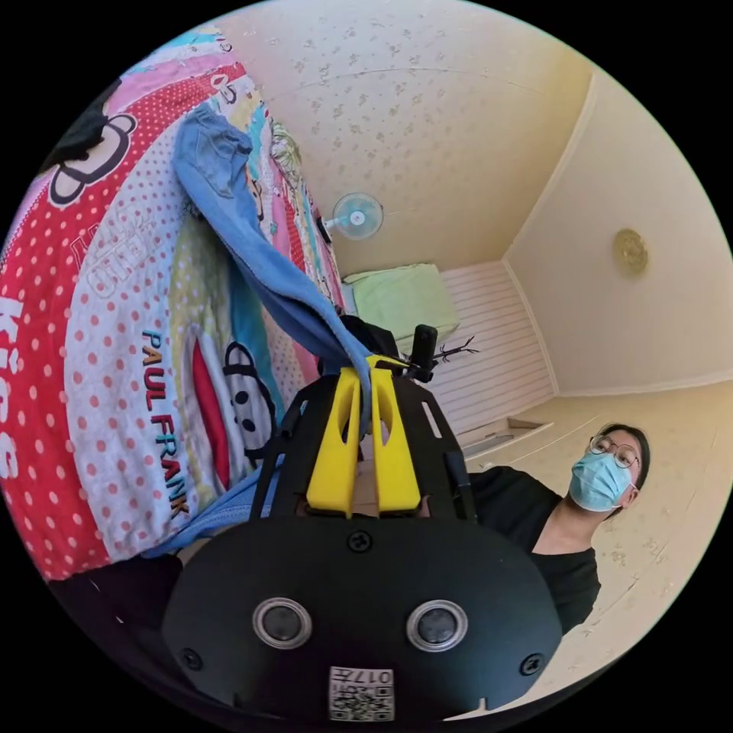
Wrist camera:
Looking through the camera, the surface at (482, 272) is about 2.5 m away.
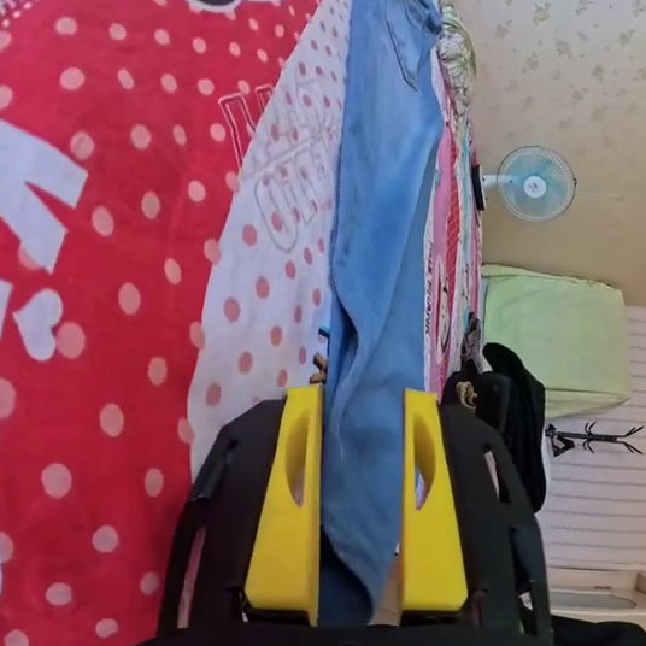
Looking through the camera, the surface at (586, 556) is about 1.6 m away.
